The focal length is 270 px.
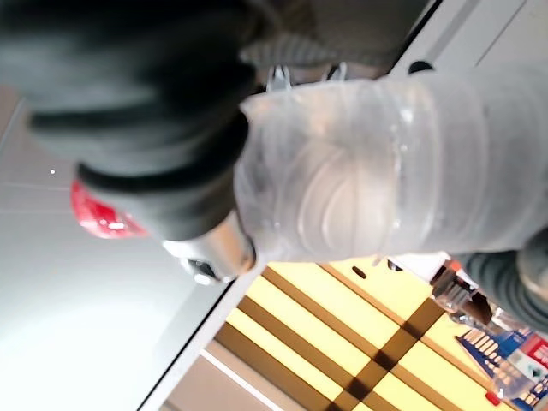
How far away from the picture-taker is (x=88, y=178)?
3.41 inches

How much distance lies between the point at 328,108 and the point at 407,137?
34mm

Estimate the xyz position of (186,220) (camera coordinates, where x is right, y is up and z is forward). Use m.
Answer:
(-0.026, -0.001, 0.091)

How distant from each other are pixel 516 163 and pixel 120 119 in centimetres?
14.5

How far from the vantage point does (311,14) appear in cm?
6.7

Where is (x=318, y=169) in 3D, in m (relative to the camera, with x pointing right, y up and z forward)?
(0.023, 0.020, 0.111)

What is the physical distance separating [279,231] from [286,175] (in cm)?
2.6

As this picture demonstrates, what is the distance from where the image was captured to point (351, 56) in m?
0.084

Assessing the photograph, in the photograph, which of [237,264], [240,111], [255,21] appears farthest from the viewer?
[237,264]

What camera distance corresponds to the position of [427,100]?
0.111 metres

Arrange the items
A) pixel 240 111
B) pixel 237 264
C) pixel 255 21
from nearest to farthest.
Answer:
pixel 255 21 < pixel 240 111 < pixel 237 264

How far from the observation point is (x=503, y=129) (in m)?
0.108

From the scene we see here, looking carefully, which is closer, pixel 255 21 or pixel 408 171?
pixel 255 21

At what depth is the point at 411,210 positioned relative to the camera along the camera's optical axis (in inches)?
4.65

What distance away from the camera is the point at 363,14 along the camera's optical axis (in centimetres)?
7.3

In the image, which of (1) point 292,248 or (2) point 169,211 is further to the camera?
(1) point 292,248

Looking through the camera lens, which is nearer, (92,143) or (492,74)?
(92,143)

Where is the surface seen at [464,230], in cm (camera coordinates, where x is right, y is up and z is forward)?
(9.1, -0.6, 12.1)

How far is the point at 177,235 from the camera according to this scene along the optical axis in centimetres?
9.7

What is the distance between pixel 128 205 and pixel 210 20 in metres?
0.059

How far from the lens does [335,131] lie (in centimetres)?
11.2

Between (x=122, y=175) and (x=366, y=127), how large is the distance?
0.094 meters

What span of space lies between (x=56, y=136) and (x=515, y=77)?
0.169 metres
